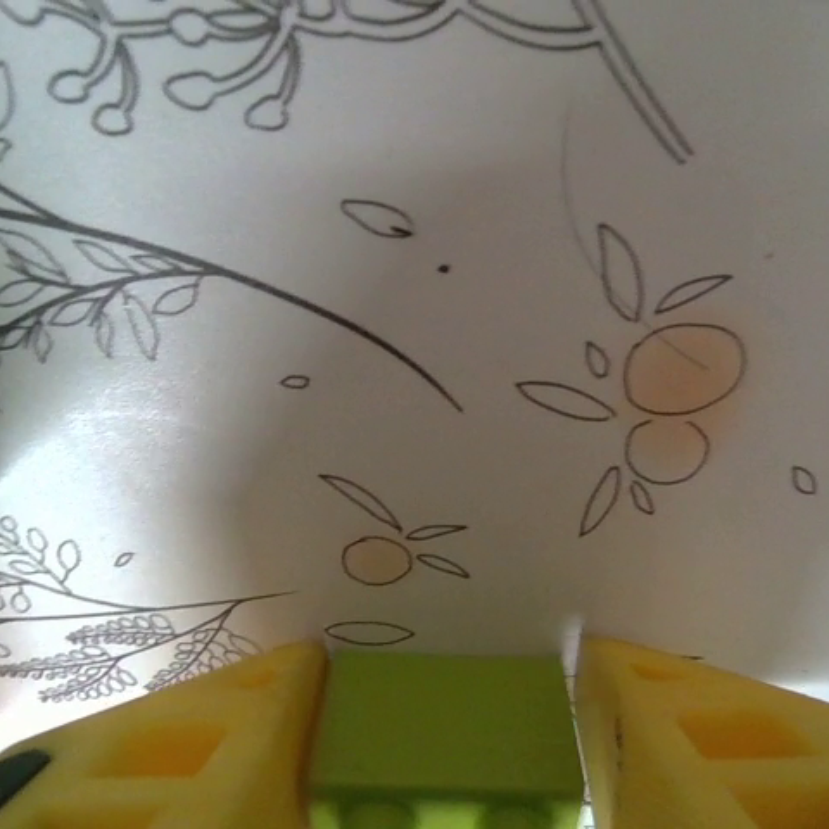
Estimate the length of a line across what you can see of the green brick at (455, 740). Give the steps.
Real size ≈ 3.1 cm
Endpoints: (316, 740), (574, 740)
Size in the image = 574 − 316 = 258 px
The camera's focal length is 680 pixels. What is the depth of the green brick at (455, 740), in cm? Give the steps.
Depth = focal length × real size / size in the image = 680 × 3.1 / 258 = 8.2 cm
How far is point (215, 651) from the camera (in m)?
0.091
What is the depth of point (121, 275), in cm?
6.7
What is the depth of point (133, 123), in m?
0.060
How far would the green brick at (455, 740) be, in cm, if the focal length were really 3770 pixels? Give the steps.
Depth = focal length × real size / size in the image = 3770 × 3.1 / 258 = 45.3 cm
